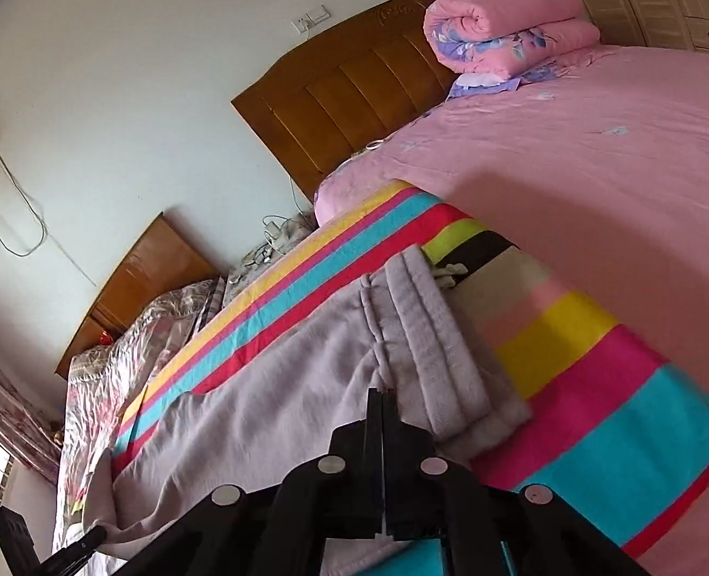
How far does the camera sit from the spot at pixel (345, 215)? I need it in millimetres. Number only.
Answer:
536
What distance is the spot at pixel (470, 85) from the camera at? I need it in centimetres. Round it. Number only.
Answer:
110
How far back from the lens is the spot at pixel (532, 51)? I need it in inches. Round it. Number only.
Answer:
33
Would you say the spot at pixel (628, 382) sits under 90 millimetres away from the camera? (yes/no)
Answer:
no
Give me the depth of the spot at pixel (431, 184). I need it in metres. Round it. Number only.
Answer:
0.69
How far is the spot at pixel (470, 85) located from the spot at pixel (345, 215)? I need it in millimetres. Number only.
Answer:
1012
